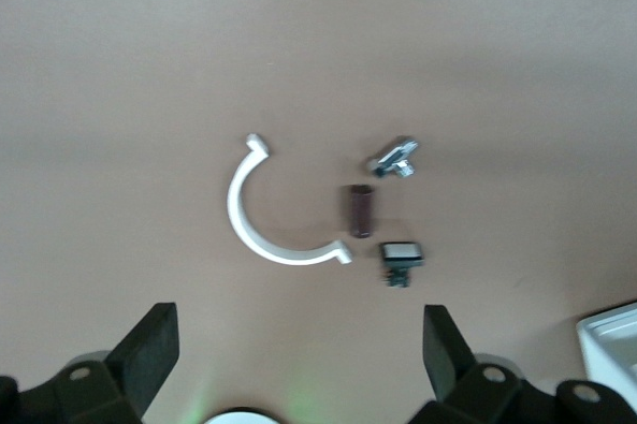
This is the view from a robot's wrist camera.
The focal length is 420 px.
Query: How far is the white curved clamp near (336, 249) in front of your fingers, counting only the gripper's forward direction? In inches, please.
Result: 14.2 inches
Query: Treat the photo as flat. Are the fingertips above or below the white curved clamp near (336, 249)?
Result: Below
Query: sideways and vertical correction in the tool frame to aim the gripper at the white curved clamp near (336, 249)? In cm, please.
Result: Right 2.2 centimetres, down 7.0 centimetres
